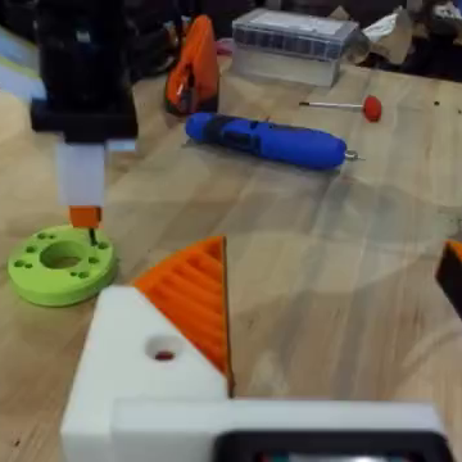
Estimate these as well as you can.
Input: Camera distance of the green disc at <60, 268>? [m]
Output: 0.415 meters
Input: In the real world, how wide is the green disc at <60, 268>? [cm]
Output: 8.4 centimeters
